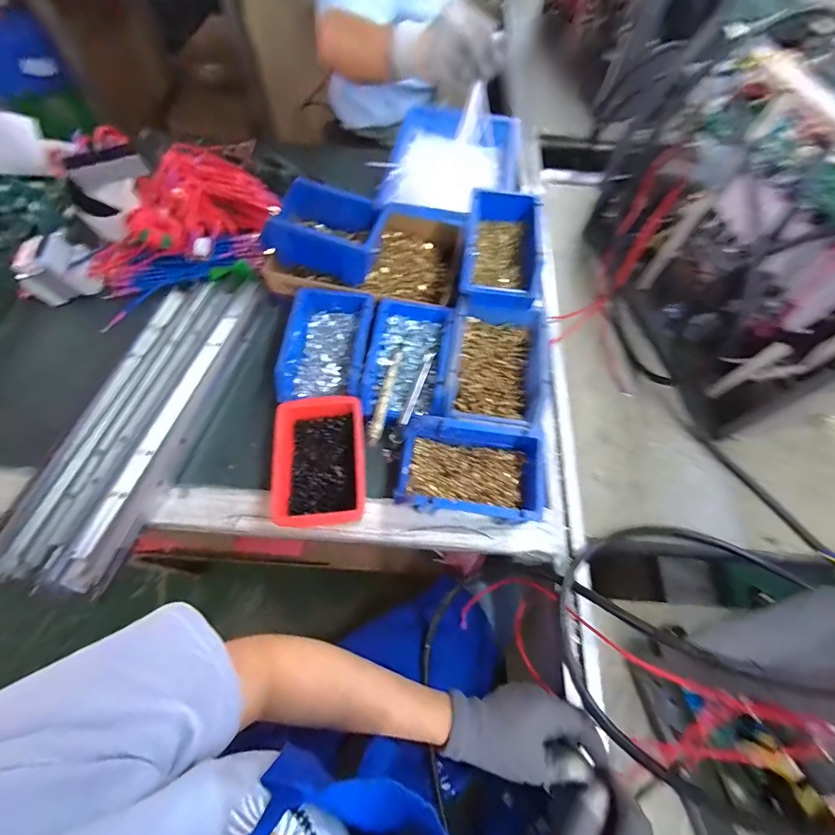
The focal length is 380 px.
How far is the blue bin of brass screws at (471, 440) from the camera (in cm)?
44.6
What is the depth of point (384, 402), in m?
0.470
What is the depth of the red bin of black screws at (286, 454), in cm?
45.0
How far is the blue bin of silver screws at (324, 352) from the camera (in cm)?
50.7
